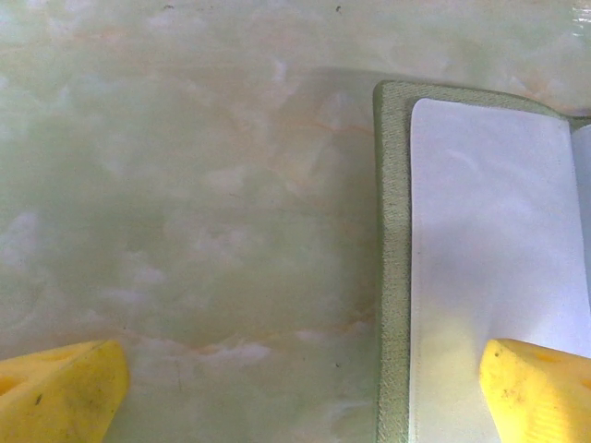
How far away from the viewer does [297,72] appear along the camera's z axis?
0.11 m

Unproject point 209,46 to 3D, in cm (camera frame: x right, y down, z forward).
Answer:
(-2.5, -5.1, 10.5)

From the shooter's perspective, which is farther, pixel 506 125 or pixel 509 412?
pixel 506 125

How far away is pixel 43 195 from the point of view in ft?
0.31

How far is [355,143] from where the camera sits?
11.1 cm

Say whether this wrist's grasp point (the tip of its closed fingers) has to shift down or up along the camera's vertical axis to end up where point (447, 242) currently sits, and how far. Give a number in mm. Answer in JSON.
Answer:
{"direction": "up", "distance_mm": 24}

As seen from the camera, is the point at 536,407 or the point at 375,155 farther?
the point at 375,155

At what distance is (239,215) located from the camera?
10.3 centimetres

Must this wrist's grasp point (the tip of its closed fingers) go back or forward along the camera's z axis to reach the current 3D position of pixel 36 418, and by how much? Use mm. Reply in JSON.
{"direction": "back", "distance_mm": 29}

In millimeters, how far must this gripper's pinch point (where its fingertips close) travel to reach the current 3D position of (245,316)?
16

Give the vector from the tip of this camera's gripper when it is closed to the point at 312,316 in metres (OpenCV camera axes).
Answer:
(0.004, -0.003, 0.009)

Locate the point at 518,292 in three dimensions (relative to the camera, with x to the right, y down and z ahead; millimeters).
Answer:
(66, 21, 106)

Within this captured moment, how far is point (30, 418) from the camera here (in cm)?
6.5

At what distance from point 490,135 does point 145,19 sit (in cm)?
10.8

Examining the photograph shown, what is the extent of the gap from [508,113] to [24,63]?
14.3cm

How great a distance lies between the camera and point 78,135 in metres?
0.10

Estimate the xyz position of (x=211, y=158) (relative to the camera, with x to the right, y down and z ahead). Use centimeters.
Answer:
(-2.4, -1.8, 10.3)

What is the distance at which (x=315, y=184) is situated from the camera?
0.11 metres

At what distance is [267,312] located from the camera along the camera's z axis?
102 mm

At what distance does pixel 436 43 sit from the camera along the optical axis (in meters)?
0.12

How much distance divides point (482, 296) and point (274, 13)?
0.10 m

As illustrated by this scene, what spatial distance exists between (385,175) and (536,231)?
5.2 cm

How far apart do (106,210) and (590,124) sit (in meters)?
0.16

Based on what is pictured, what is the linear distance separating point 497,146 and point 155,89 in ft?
0.34
